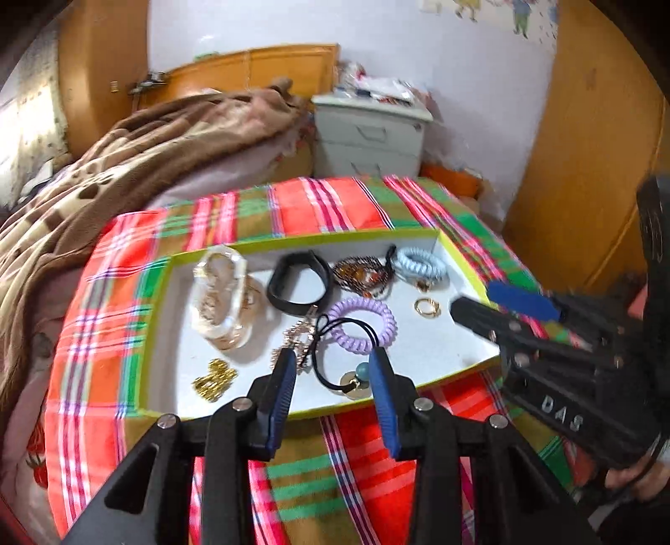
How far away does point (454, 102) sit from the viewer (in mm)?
892

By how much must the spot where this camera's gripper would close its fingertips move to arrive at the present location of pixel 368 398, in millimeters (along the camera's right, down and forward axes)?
(21, 28, 5)

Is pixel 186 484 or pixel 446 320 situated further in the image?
pixel 446 320

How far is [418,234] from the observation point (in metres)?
0.256

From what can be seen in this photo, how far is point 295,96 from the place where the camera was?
0.774 metres

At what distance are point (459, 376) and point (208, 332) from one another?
0.176m

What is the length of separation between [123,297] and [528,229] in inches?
55.81

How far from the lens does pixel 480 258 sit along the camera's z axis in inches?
10.93

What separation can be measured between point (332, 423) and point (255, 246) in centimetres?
16.2

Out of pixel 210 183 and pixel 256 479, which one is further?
pixel 210 183

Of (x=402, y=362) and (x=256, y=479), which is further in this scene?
(x=402, y=362)

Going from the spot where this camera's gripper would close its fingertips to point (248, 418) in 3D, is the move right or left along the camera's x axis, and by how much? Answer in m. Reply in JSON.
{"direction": "left", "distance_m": 0.026}

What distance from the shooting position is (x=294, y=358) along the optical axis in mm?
112

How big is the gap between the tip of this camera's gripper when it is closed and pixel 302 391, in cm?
5.5

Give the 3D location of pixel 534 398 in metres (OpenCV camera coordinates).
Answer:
(0.076, 0.041, 0.067)

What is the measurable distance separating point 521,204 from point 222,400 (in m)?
1.468

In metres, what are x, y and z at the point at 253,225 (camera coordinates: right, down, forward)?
(-0.089, -0.071, 0.279)

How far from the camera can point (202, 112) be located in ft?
2.547

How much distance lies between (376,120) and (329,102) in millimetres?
166

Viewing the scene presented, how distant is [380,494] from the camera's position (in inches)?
4.84

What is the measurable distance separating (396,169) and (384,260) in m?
0.705

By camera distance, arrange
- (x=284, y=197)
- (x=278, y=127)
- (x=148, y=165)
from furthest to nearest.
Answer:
(x=278, y=127), (x=148, y=165), (x=284, y=197)

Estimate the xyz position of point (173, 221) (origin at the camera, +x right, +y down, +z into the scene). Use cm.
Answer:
(-21.0, -8.9, 28.8)

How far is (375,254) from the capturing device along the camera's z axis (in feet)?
0.851

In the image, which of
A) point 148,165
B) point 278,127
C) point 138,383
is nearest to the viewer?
point 138,383

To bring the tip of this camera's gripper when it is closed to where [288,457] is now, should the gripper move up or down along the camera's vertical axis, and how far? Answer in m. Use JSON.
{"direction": "down", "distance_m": 0.074}

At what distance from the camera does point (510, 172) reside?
101.8 centimetres
